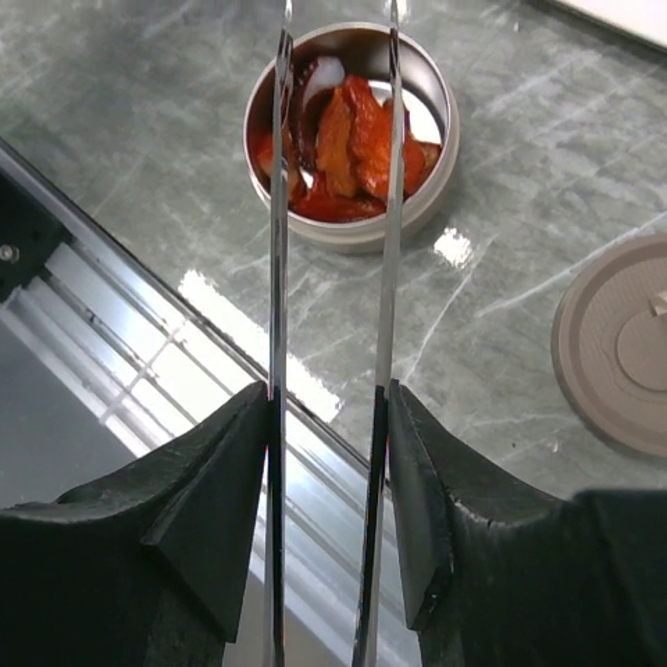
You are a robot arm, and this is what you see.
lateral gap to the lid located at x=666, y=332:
16.7 centimeters right
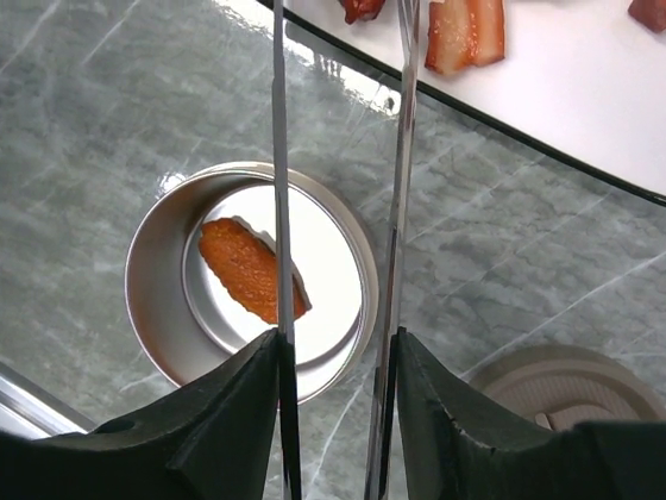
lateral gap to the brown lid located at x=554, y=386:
10.8 centimeters right
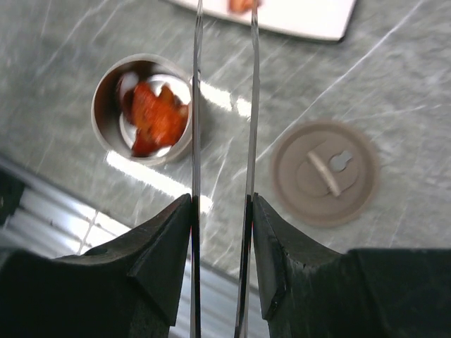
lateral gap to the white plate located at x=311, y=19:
9.0 centimeters right
